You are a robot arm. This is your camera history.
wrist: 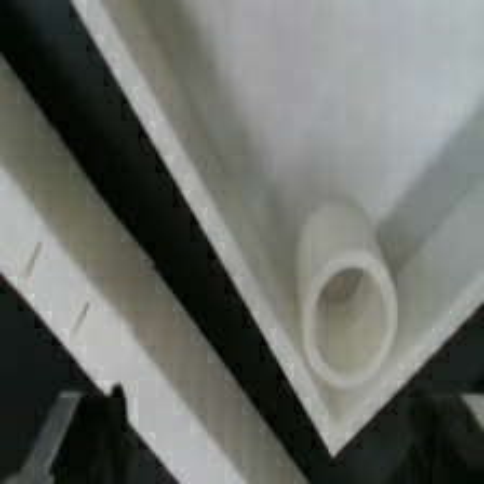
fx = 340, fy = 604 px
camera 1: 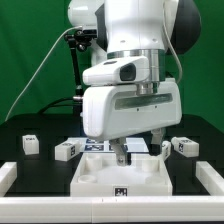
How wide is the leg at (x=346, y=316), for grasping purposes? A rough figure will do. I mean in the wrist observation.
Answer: My estimate is 3 cm.
